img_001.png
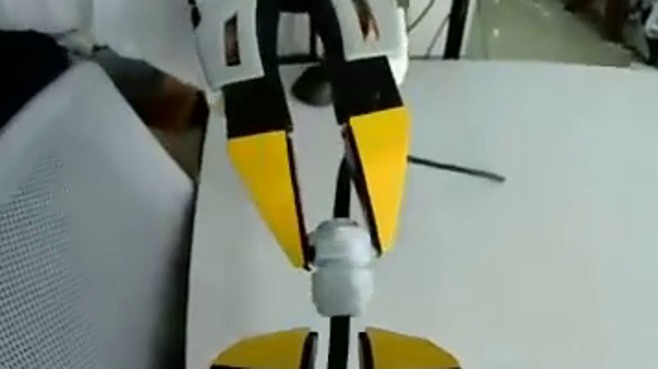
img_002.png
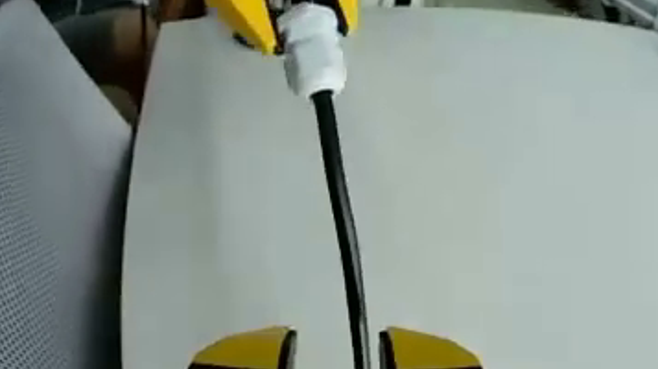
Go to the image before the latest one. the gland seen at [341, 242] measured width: 0.02 metres
